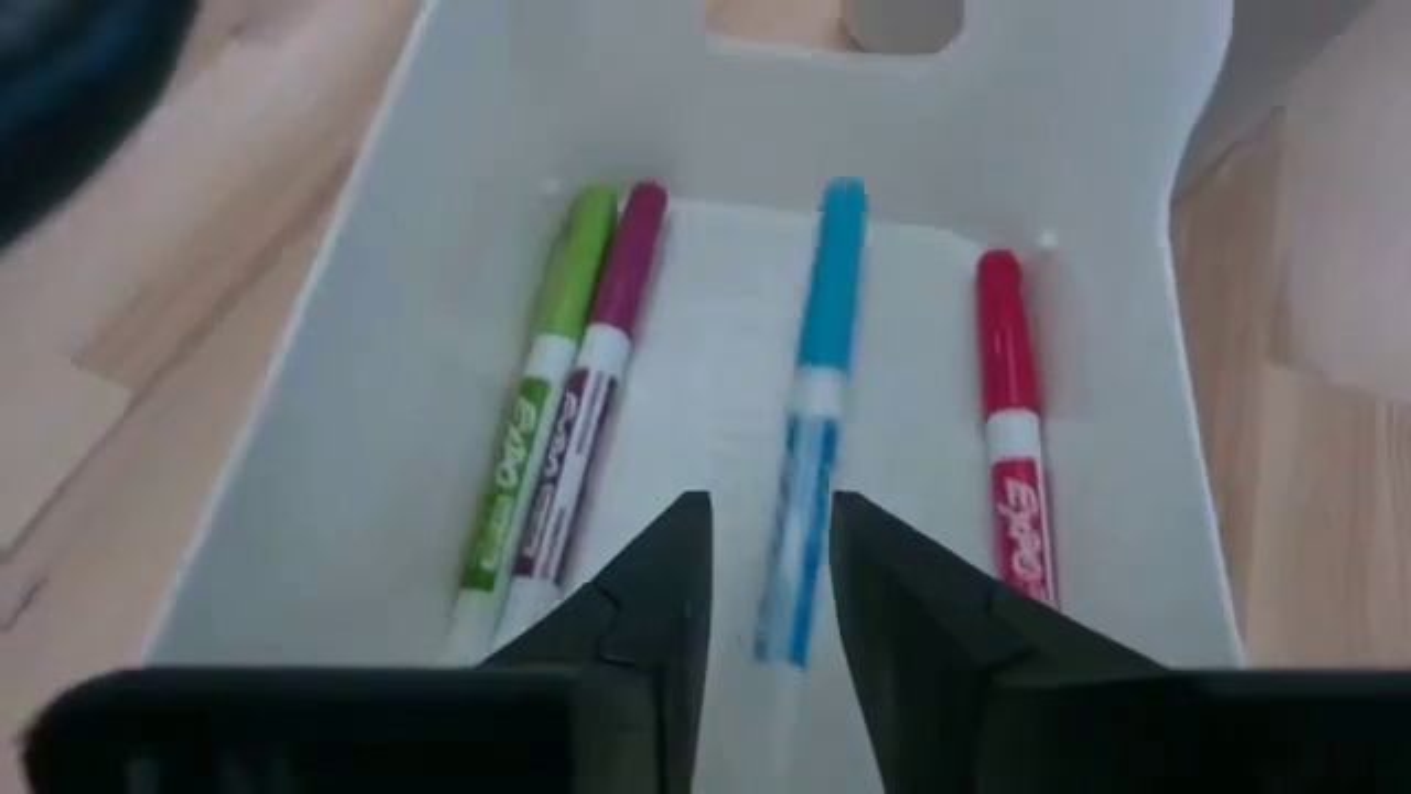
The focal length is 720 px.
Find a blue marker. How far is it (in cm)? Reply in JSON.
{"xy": [814, 420], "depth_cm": 16.1}
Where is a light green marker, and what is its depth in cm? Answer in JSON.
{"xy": [530, 428], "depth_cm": 15.9}
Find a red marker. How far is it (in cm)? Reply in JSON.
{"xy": [1010, 420], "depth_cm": 15.8}
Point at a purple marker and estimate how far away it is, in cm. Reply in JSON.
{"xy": [589, 384], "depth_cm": 16.2}
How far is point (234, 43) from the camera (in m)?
0.23
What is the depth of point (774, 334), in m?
0.18
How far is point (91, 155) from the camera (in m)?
0.21
